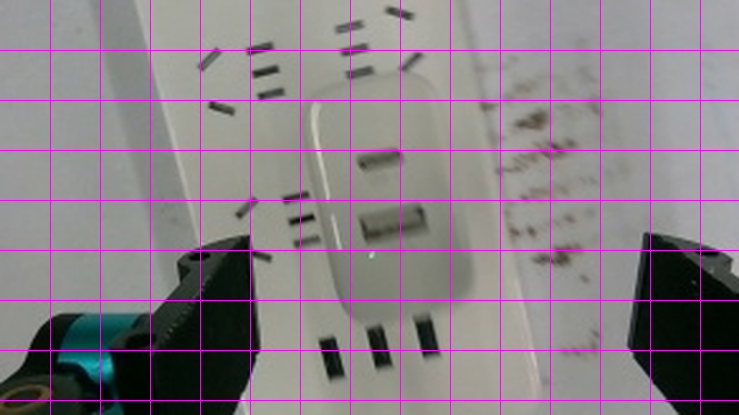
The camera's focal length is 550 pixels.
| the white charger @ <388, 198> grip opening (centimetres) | 4 |
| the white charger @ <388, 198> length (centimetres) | 7 |
